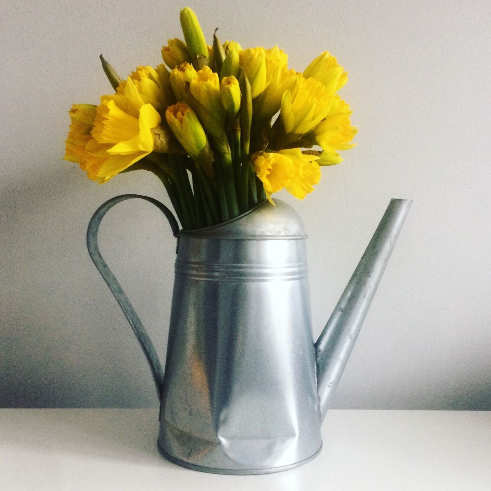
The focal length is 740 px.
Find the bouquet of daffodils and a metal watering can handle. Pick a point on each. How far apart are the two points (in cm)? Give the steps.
Bouquet of daffodils: at (216, 125), depth ≈ 61.7 cm
Metal watering can handle: at (117, 287), depth ≈ 69.3 cm
Difference in the image plane ≈ 16.8 cm
Depth difference = 69.3 − 61.7 = 7.6 cm
Straight-line distance = √(difference in the image plane² + depth difference²) = √(16.8² + 7.6²) = 18.4 cm
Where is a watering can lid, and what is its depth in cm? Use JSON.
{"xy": [257, 224], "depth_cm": 64.0}
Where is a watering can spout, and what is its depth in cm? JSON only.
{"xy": [355, 303], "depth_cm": 68.2}
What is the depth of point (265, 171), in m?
0.598
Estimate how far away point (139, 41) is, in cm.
79.4
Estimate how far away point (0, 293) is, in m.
0.815
